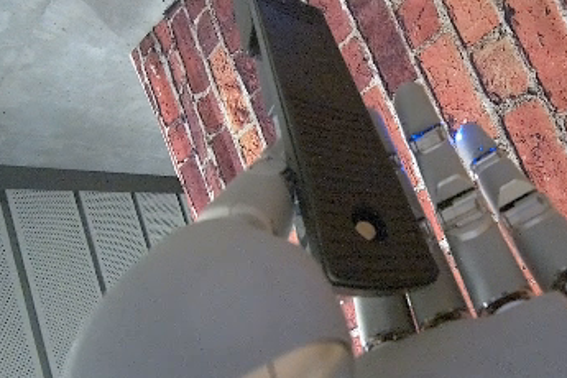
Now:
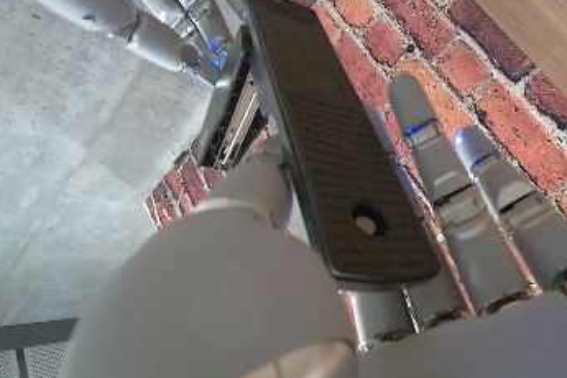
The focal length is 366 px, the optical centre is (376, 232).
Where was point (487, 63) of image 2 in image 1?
out of view
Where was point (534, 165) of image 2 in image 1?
[552, 79]
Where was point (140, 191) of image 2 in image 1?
[126, 40]
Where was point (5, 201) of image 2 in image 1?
out of view
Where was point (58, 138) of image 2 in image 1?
out of view
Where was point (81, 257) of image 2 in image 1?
[61, 104]
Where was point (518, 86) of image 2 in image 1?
out of view
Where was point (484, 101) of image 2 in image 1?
out of view
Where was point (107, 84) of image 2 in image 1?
out of view
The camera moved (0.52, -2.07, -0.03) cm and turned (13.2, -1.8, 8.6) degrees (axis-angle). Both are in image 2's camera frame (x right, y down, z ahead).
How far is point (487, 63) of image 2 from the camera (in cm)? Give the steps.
In image 1: out of view, so can't triangulate
Depth ≈ 58.9 cm
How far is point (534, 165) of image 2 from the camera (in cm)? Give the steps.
In image 1: (552, 79)
Lens distortion: small, but non-square pixels can throw off triangulation
Depth ≈ 54.2 cm
